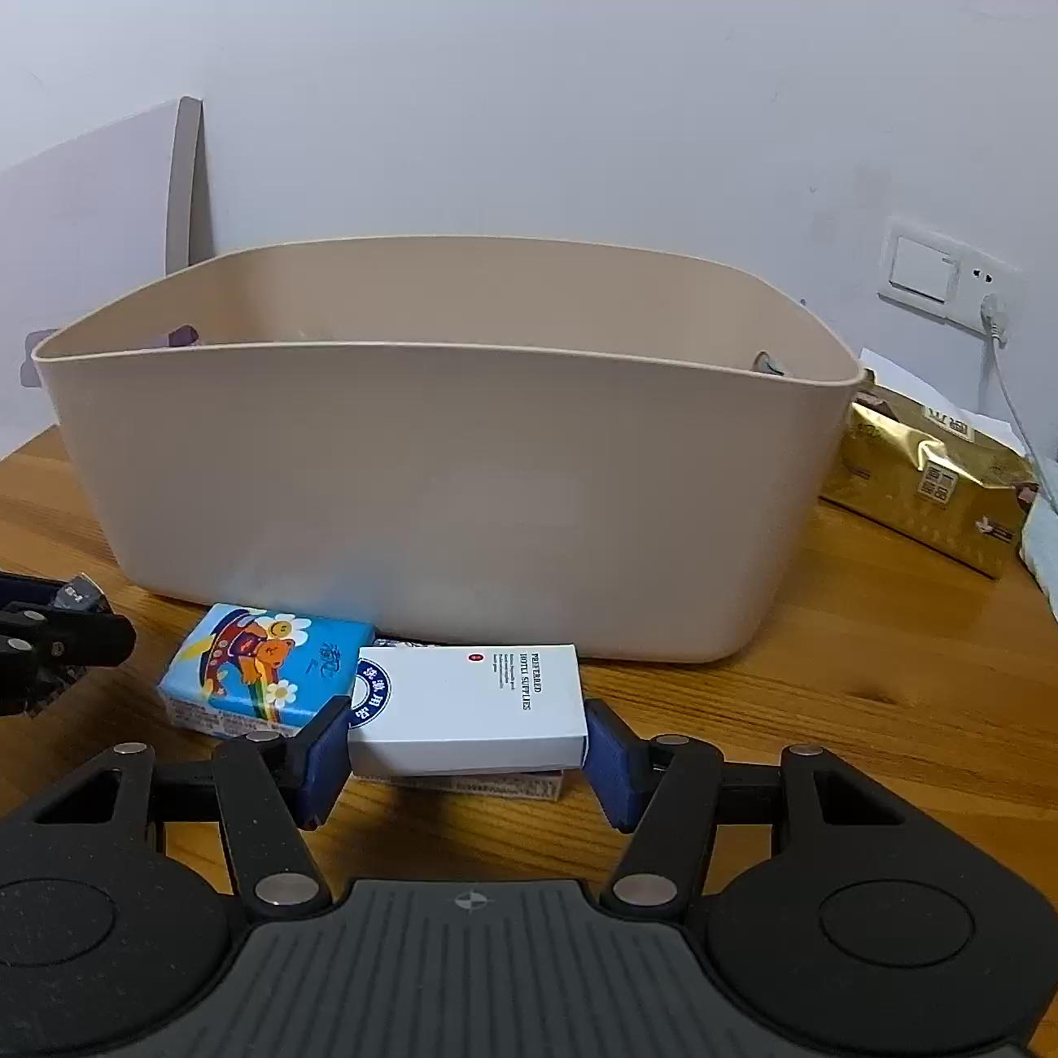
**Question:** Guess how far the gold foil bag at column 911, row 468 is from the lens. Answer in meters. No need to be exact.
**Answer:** 0.26 m.

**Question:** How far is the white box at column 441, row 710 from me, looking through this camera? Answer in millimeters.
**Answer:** Roughly 132 mm from the viewpoint.

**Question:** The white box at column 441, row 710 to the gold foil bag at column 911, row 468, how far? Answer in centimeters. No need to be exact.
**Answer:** Close to 29 cm.

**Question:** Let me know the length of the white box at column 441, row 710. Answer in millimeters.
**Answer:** 51 mm, roughly.

